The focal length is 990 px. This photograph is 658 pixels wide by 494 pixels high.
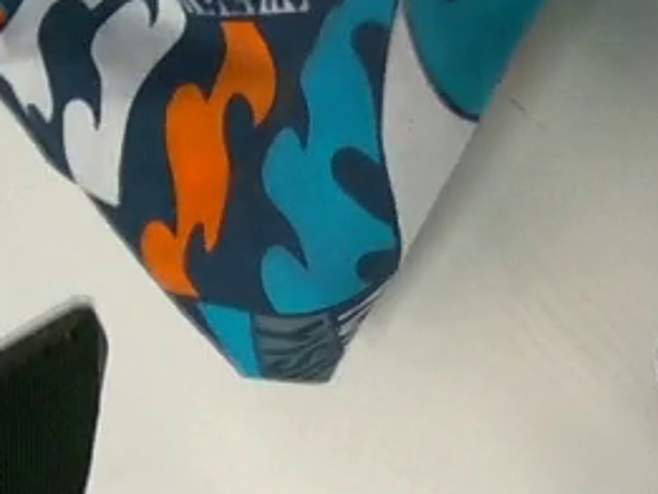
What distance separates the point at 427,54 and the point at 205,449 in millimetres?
256

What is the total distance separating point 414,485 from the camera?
33.1 cm

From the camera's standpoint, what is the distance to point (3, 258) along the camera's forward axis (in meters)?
0.523

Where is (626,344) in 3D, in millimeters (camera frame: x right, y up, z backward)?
(79, -26, -260)

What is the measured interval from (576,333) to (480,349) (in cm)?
3.5

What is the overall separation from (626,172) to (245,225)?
0.099m

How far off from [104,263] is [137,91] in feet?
0.632

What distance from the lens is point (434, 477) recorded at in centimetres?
32.3

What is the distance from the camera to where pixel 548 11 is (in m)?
0.261

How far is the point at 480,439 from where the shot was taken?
304 mm

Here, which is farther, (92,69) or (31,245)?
(31,245)

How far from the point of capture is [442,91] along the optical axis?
21.4 centimetres

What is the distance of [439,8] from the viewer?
0.679 ft

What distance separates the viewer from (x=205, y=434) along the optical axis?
41.8 centimetres

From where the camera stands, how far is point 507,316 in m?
0.288

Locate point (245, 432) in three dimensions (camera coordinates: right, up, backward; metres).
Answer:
(-0.034, -0.075, -0.397)

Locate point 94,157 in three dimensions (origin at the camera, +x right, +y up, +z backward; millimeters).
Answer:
(-67, 25, -284)

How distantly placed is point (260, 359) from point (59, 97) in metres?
0.094

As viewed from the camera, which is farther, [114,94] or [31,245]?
[31,245]

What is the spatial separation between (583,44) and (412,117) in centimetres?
6.5
